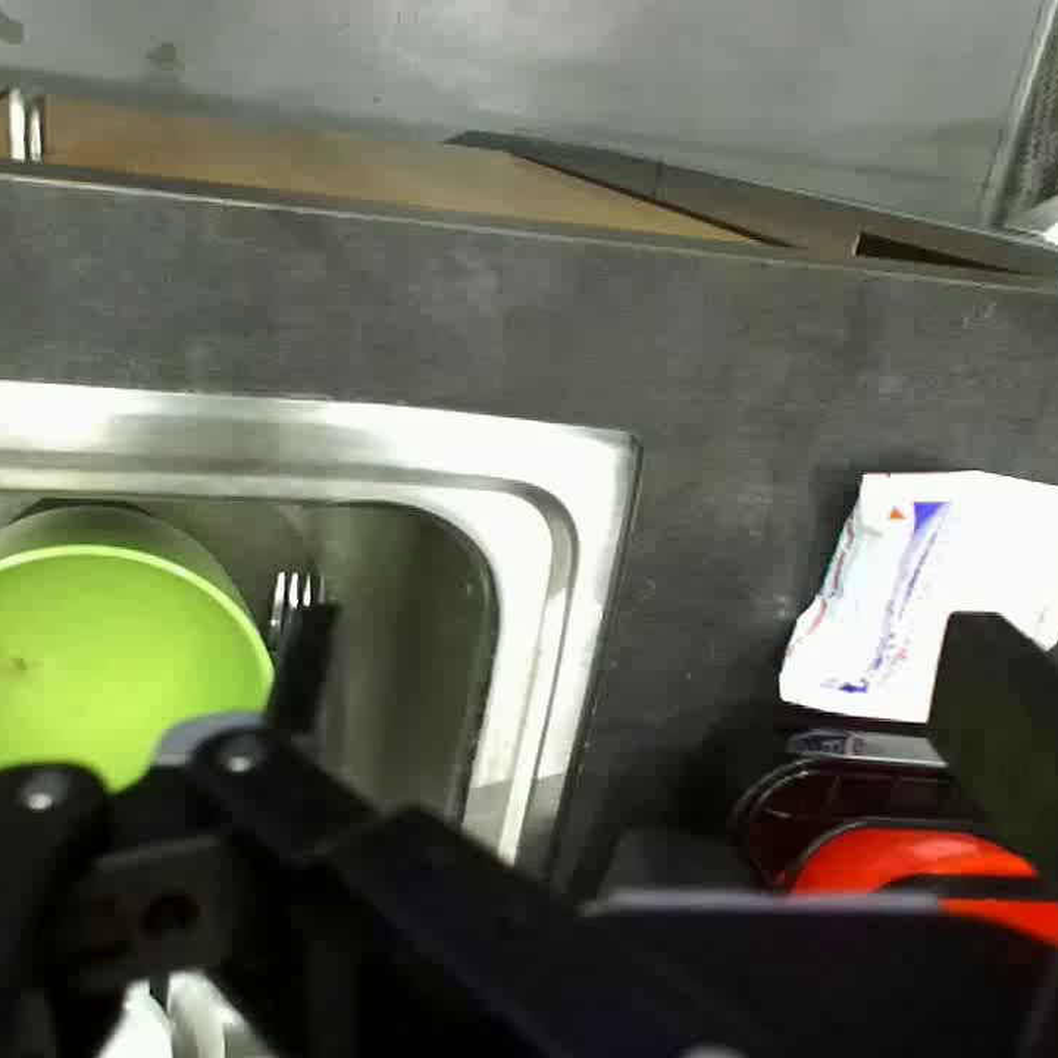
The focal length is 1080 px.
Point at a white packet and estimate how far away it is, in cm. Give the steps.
Pixel: (963, 541)
Opposite edges: (889, 718), (996, 475)
Apparent span = sqrt((996 - 889)^2 + (718 - 475)^2) = 266 px
Real span: about 10.5 cm
Distance = focal length * real span / apparent span = 1080 * 10.5 / 266 = 42.6 cm
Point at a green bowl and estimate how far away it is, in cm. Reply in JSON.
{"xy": [81, 644], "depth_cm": 45.0}
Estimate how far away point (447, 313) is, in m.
0.336
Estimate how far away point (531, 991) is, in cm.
7.5
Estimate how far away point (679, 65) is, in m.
1.174
